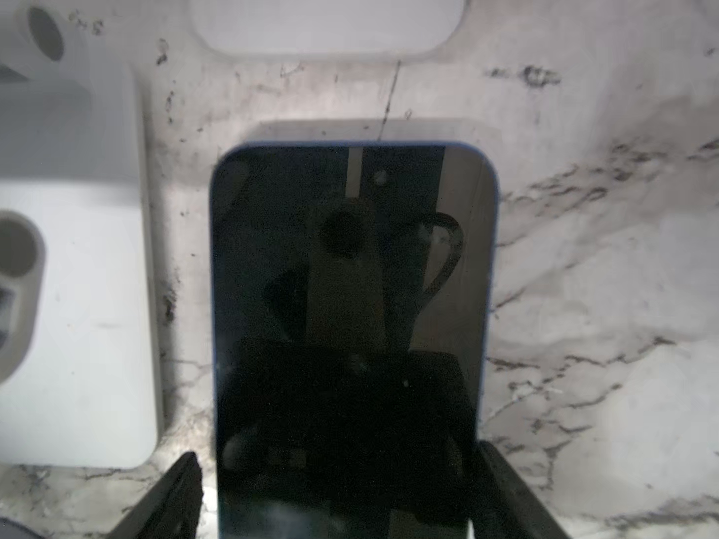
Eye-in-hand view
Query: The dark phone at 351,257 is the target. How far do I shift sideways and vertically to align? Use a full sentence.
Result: Move 0.011 m to the right and 0.056 m up to align with the dark phone at 351,257.
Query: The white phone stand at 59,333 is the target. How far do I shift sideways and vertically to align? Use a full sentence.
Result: Move 0.071 m to the left and 0.033 m up to align with the white phone stand at 59,333.
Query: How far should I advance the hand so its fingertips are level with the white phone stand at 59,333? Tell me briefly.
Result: 0.017 m forward.
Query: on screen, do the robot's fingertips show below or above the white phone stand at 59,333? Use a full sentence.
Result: In the picture, the robot's fingertips are below the white phone stand at 59,333.
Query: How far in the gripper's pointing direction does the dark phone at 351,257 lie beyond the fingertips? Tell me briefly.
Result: Something like 0.016 m.
